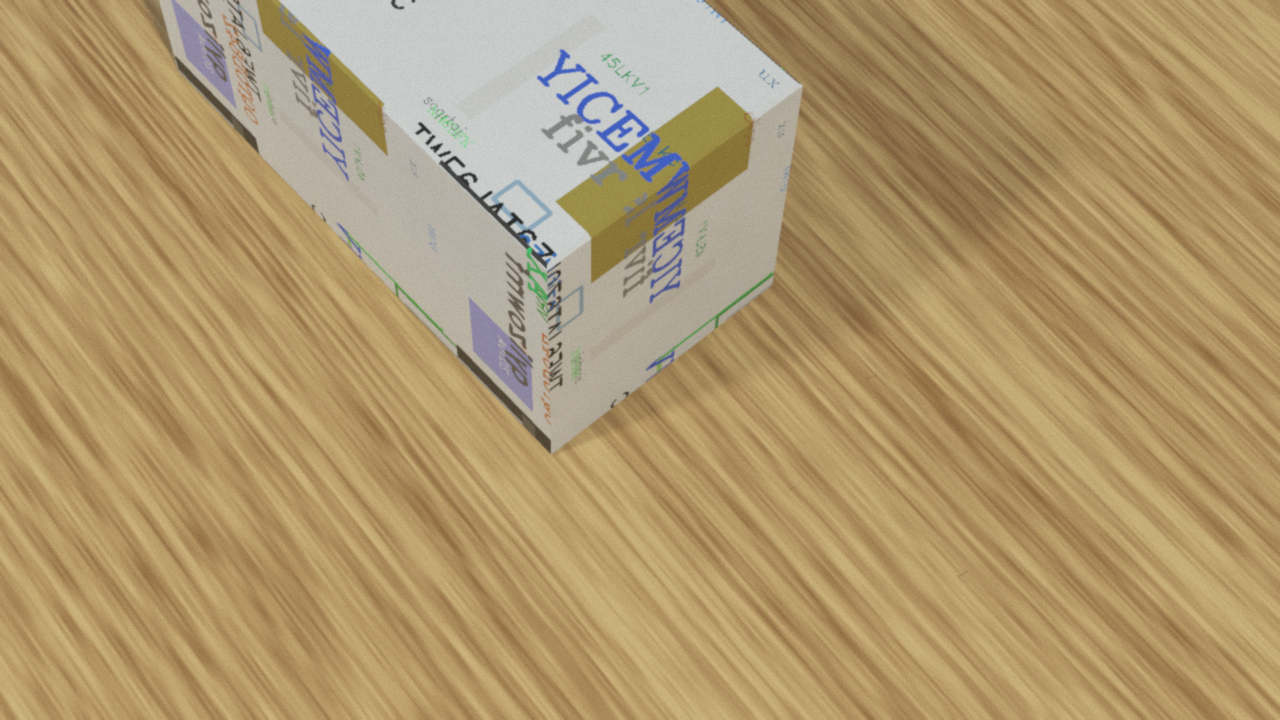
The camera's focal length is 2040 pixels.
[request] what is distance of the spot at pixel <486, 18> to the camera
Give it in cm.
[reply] 37.9 centimetres
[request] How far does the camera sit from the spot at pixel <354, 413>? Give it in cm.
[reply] 41.6 centimetres
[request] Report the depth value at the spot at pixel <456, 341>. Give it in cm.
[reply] 41.6 centimetres
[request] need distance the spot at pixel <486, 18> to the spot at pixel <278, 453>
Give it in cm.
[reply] 9.9 centimetres
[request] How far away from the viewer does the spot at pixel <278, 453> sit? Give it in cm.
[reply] 41.1 centimetres
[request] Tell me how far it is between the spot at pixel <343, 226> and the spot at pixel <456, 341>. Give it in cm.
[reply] 3.8 centimetres
